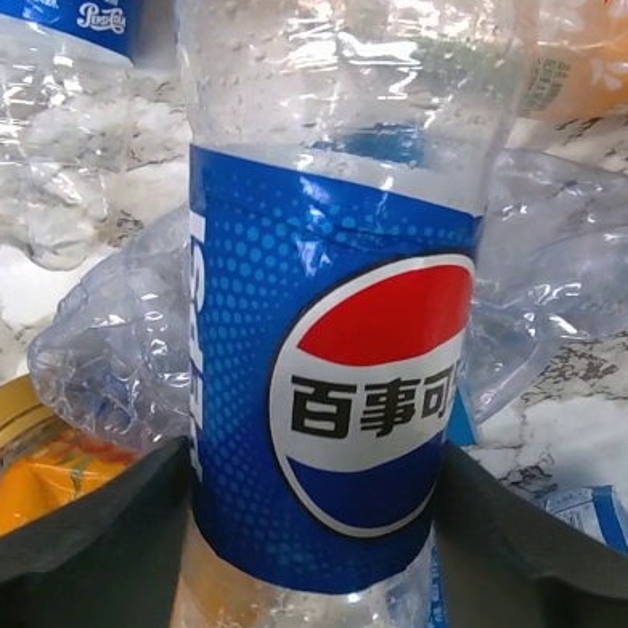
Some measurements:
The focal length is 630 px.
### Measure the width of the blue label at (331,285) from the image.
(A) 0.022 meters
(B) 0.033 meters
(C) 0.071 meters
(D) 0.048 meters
(D)

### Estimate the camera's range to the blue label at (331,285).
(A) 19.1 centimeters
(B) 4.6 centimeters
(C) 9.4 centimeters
(C)

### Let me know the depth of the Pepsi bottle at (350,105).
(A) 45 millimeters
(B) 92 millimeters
(B)

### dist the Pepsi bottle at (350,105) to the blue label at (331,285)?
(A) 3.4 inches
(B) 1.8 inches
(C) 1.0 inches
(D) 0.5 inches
(C)

